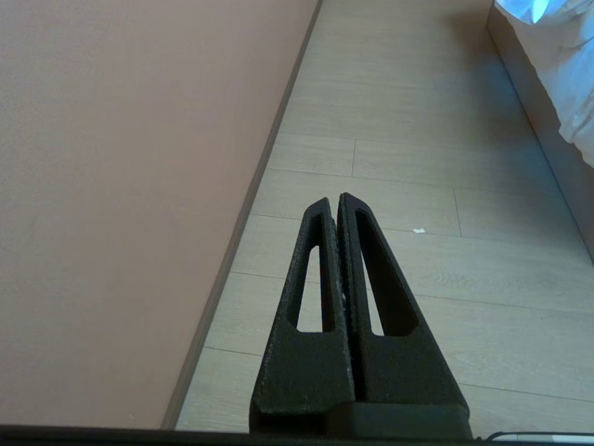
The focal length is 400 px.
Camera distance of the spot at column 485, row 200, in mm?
Looks like 1105mm.
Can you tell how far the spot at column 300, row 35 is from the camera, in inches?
The spot at column 300, row 35 sits about 63.9in away.
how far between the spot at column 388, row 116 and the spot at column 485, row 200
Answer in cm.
About 46.7cm, straight-line.
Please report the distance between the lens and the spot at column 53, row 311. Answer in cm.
Close to 36.8cm.
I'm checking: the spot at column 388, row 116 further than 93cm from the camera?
Yep.
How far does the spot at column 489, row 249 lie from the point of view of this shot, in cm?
Estimated at 98.4cm.
